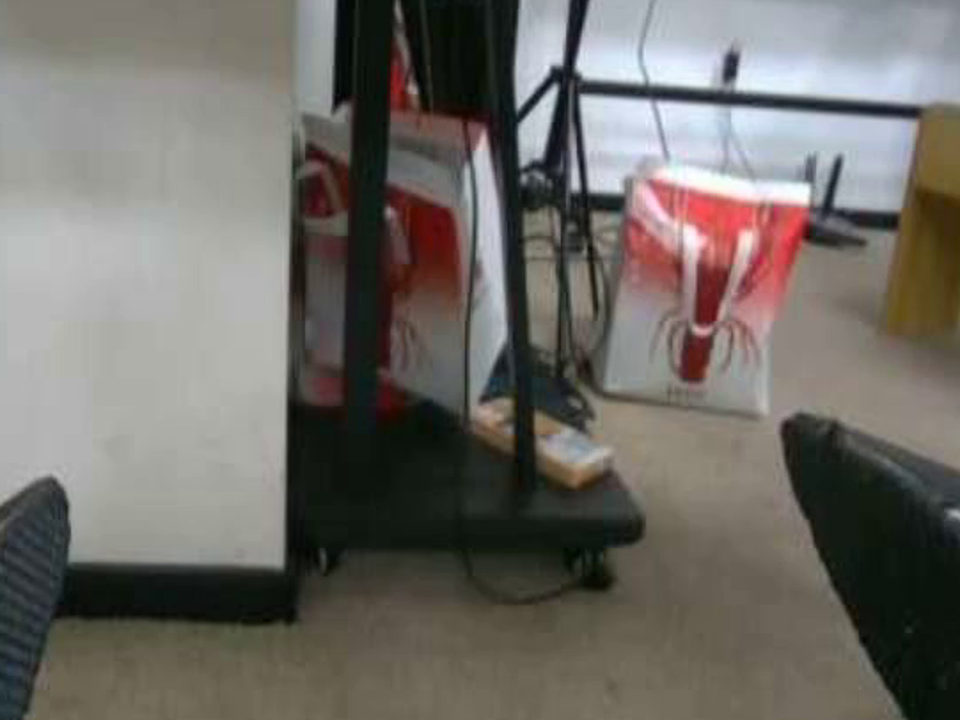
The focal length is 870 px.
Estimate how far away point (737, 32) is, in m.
2.838
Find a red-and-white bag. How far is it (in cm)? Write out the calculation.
Pixel: (705, 252)
Endpoints: (612, 271), (780, 301)
Span in pixels = sqrt((780 - 612)**2 + (301 - 271)**2) = 171 px
True span ~ 27.1 cm
Distance = focal length * true span / span in pixels = 870 * 27.1 / 171 = 137.9 cm
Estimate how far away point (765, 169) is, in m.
2.924
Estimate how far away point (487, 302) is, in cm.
100.6
